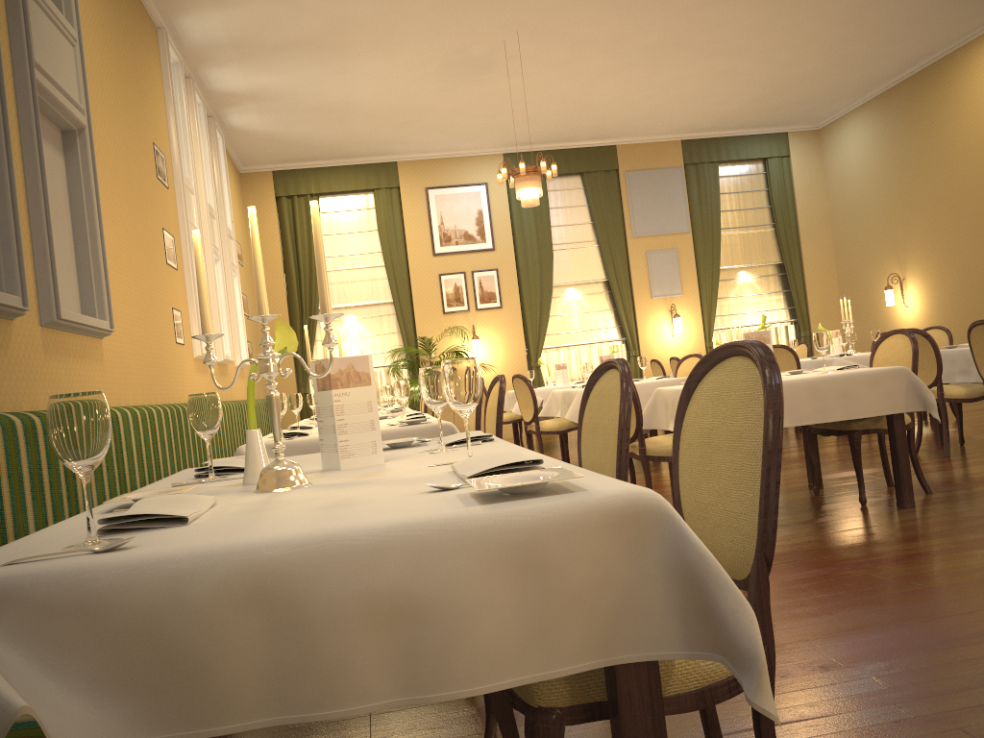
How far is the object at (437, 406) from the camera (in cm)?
227.2
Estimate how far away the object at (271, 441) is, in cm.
410.0
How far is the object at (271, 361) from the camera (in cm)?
197.8
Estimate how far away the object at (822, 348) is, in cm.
466.4
